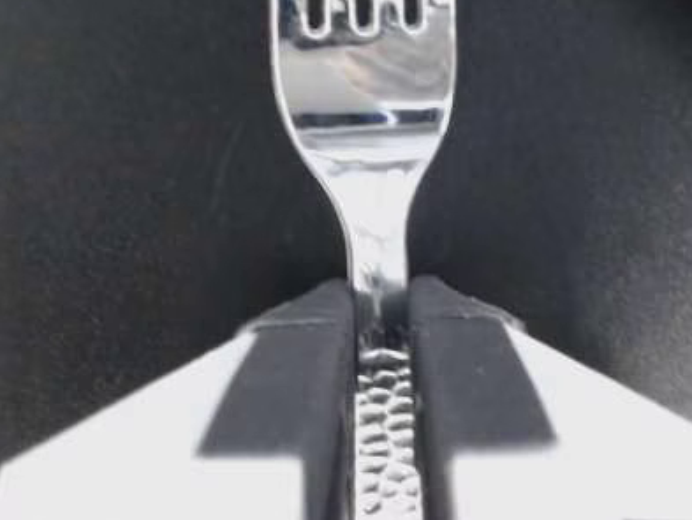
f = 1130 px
Input: Which is at a greater distance from the camera, the fork or the spot at (88, 222)? Reply in plain English.
Output: The spot at (88, 222) is more distant.
Input: Find the distance between the spot at (448, 210) and the camera. Reply in plain English.
Output: Roughly 0.158 meters from the viewpoint.
